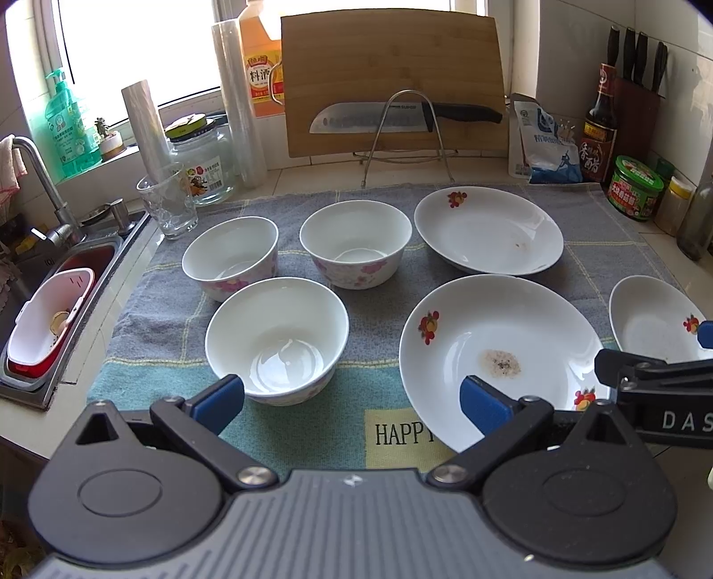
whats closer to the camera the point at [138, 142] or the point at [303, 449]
the point at [303, 449]
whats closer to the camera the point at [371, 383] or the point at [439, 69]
the point at [371, 383]
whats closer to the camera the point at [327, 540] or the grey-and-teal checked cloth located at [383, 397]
the point at [327, 540]
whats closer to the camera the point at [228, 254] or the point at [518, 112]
the point at [228, 254]
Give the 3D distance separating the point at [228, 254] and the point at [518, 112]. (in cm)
about 52.4 cm
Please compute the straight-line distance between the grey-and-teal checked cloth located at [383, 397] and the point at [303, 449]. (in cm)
about 7.5 cm
